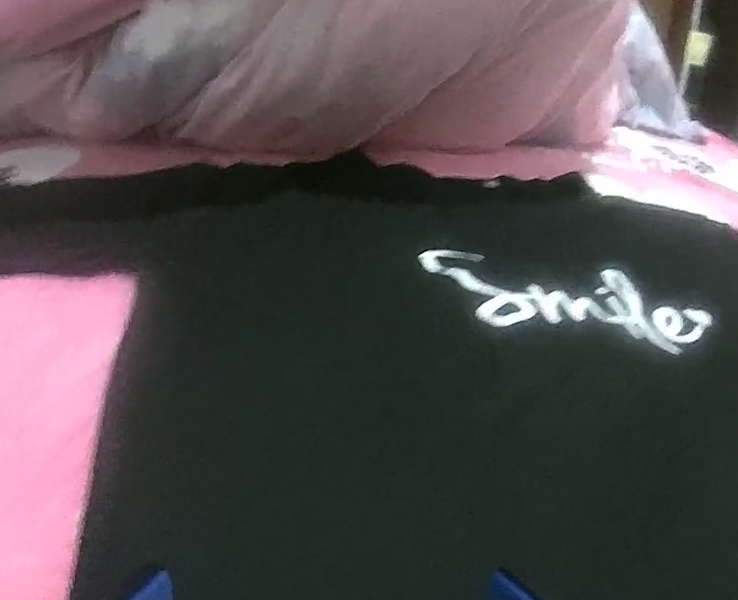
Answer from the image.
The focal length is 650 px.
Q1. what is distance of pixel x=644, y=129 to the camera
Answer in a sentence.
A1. Pixel x=644, y=129 appears at a camera distance of 96.4 cm.

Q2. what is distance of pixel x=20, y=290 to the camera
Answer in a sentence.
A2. Pixel x=20, y=290 appears at a camera distance of 28.8 cm.

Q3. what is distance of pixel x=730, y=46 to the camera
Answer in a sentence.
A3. Pixel x=730, y=46 appears at a camera distance of 247.0 cm.

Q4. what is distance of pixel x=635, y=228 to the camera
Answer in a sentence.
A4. Pixel x=635, y=228 appears at a camera distance of 48.3 cm.

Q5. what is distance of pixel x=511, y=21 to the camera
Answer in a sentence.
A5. Pixel x=511, y=21 appears at a camera distance of 46.4 cm.

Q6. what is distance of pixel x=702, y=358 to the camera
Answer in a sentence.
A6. Pixel x=702, y=358 appears at a camera distance of 31.1 cm.

